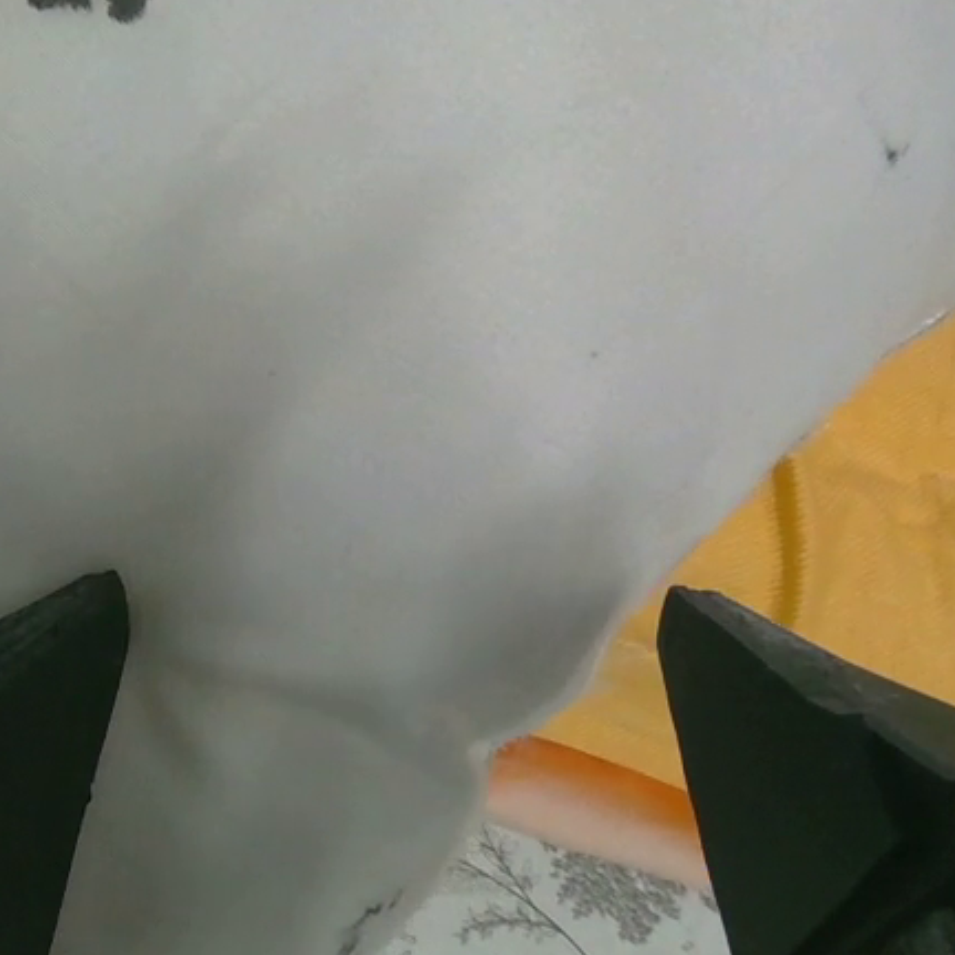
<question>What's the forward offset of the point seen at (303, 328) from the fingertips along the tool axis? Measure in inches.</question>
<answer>0.7 inches from the fingertips.</answer>
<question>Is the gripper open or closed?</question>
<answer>The gripper is open, with its two fingers spread wide apart.</answer>
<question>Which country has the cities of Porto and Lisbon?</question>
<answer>Porto and Lisbon are both in Portugal.</answer>
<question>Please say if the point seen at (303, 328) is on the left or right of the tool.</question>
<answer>Going by the photo, left.</answer>
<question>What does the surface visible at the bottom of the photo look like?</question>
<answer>It is a pale surface printed with dark, tree-like branches and foliage.</answer>
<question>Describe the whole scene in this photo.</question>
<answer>A large piece of soft-looking white or pale grey material with a few dark marks fills most of the view. To its right is a yellow-orange textured material, with an orange-to-pale band below it and a pale surface with a branch pattern at the bottom. Two dark gripper fingers reach in from the lower left and lower right.</answer>
